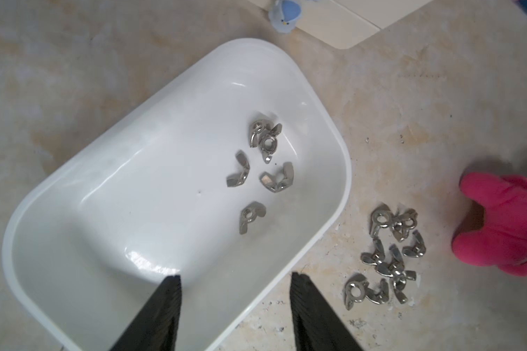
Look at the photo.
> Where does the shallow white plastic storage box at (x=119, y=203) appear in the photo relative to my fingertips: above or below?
above
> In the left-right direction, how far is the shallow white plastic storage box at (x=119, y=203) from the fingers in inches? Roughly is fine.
4 left
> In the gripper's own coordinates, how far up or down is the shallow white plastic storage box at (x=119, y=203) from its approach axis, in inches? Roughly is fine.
2 down
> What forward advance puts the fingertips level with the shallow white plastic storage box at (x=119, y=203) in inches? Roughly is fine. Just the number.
4
